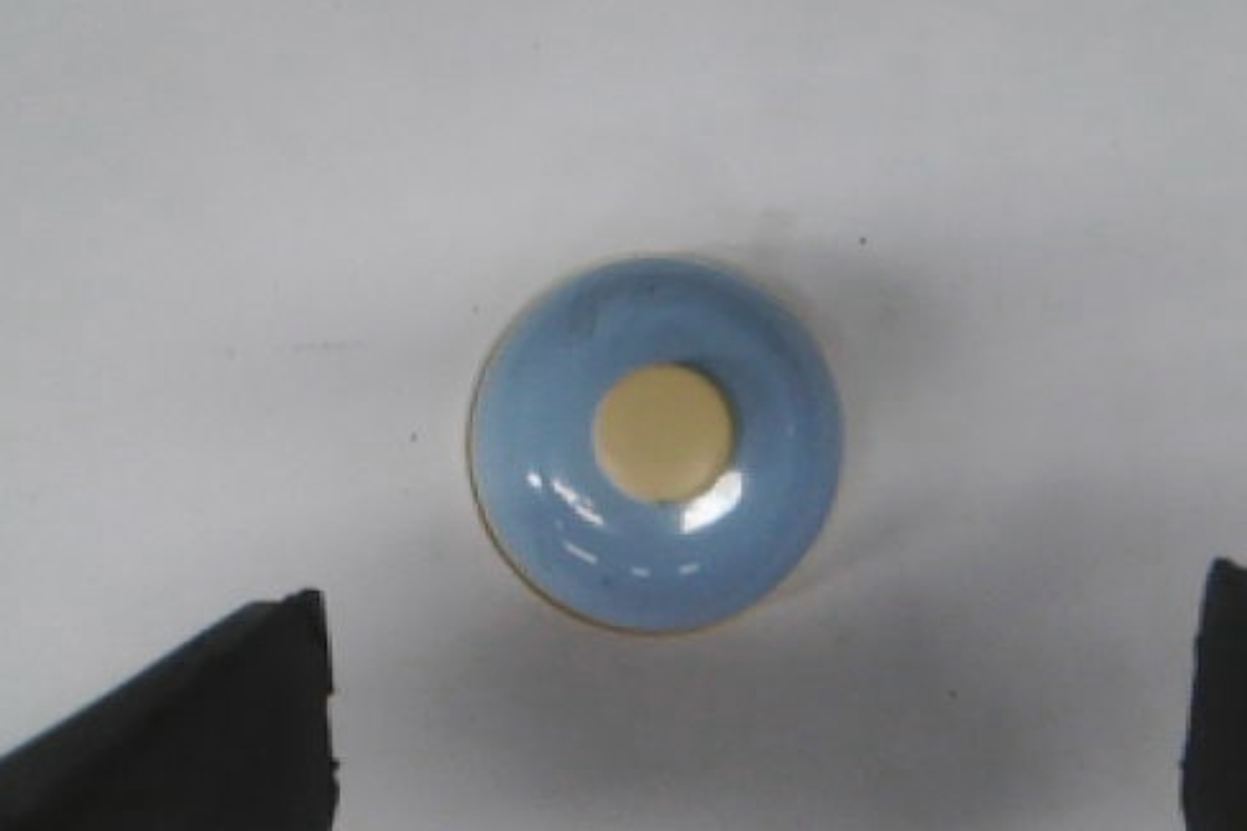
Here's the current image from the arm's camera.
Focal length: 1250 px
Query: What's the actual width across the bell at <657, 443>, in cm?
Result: 6.0cm
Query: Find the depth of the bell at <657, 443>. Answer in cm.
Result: 18.6cm
